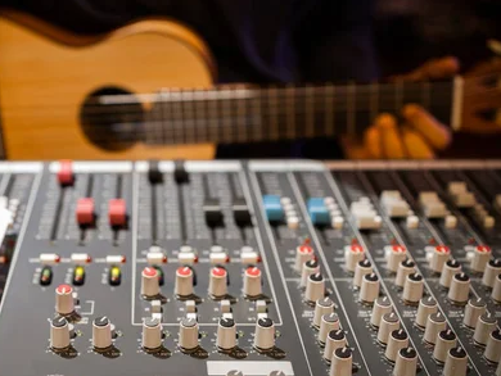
<question>Estimate the true distance between the guitar neck at (287, 111) and the guitar body at (61, 87). Use inches.</question>
<answer>11.7</answer>
<question>Is the spot at pixel (62, 134) nearer to the camera than the spot at pixel (229, 184), or the other way round?</question>
<answer>spot at pixel (229, 184)</answer>
<question>Could you figure out which of the spot at pixel (48, 366) and the guitar neck is farther away?</question>
<answer>guitar neck</answer>
<question>Find the distance between the guitar body and the camera. Use inches.</question>
<answer>50.1</answer>
<question>How far away does the spot at pixel (229, 289) sit from the point where this was shot in inches?</question>
<answer>32.8</answer>
